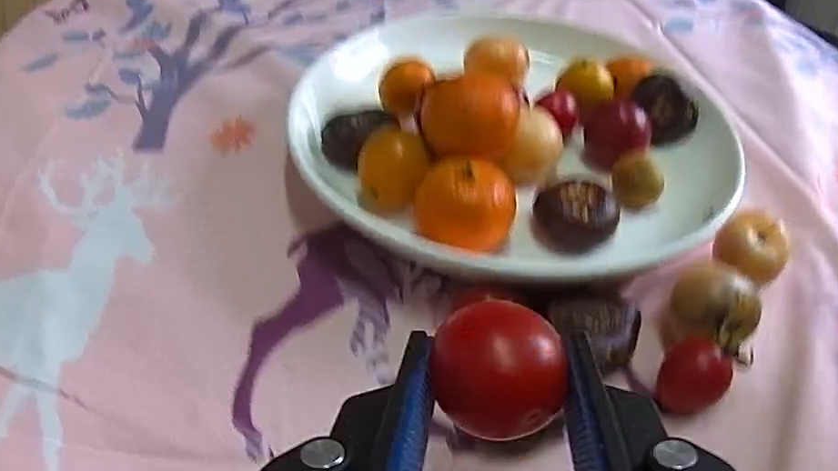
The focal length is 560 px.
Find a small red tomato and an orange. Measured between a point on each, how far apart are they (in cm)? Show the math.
Small red tomato: pixel (496, 365), depth ≈ 11.1 cm
Orange: pixel (466, 201), depth ≈ 23.0 cm
Difference across the image ≈ 3.8 cm
Depth difference = 23.0 - 11.1 = 11.9 cm
Distance = sqrt(difference across the image^2 + depth difference^2) = sqrt(3.8^2 + 11.9^2) = 12.5 cm
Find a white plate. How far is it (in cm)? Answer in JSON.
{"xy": [703, 168], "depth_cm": 30.7}
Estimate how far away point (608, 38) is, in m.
0.39
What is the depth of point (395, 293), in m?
0.25
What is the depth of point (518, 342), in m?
0.11
